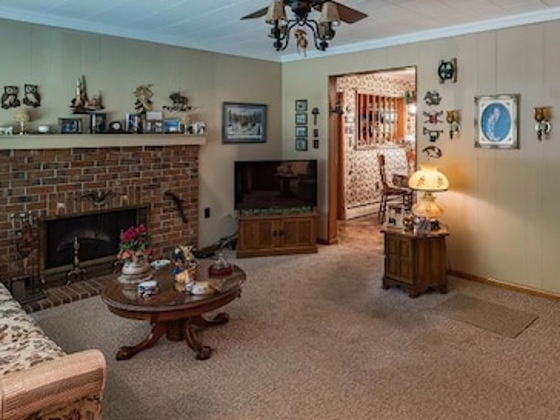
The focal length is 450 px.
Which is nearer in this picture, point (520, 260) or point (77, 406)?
point (77, 406)

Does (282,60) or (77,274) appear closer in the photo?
(77,274)

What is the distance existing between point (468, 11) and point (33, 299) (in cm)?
486

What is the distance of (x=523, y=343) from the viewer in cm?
318

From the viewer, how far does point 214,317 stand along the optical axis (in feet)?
12.9

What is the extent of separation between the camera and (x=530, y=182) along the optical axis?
3.98m

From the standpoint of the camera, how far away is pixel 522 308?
3.80m

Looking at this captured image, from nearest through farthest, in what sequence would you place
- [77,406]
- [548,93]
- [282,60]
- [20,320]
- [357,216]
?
[77,406]
[20,320]
[548,93]
[282,60]
[357,216]

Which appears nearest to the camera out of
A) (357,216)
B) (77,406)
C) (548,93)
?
(77,406)

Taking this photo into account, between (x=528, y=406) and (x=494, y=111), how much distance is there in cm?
281

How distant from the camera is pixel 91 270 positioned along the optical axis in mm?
5250

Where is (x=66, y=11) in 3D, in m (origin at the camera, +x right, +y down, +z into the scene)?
(-2.00, -1.91, 4.48)

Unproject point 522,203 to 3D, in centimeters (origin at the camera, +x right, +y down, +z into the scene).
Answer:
(237, -5, 406)

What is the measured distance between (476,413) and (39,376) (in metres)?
2.14

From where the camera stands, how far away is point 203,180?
19.8 feet

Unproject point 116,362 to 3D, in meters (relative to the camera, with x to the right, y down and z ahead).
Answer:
(-1.09, 1.03, 3.40)

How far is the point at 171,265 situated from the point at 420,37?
349 cm

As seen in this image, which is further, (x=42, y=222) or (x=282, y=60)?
(x=282, y=60)

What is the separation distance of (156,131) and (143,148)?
0.83ft

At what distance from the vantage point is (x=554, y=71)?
3.68 metres

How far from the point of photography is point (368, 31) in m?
4.70

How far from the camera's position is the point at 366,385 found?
284cm

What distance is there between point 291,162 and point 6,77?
3137 millimetres
